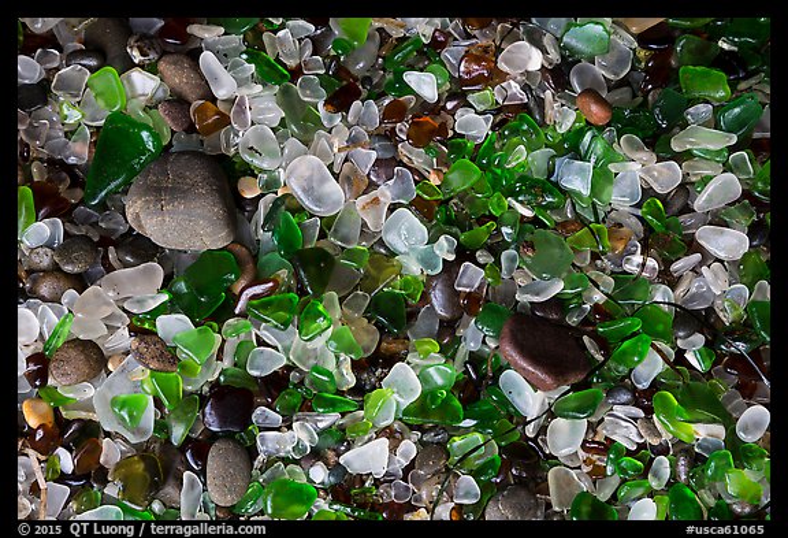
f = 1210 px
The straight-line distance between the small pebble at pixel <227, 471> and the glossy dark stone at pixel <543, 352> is 13.1 cm.
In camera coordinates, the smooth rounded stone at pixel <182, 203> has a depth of 47.0 cm.
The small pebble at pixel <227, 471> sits 46.9 cm from the camera.
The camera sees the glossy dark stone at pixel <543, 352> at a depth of 46.9 cm.
